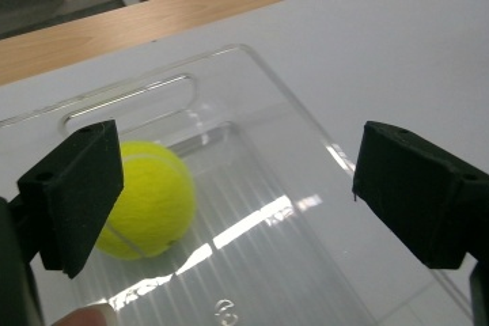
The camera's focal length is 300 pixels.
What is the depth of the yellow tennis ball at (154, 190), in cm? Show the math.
Real size ≈ 6.3 cm
Edge pixels: (138, 258), (165, 147)
Size in the image = √((165 − 138)² + (258 − 147)²) = 114 px
Distance = focal length × real size ÷ size in the image = 300 × 6.3 ÷ 114 = 16.6 cm
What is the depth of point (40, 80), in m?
0.266
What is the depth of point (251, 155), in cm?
22.9
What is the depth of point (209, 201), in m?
0.209
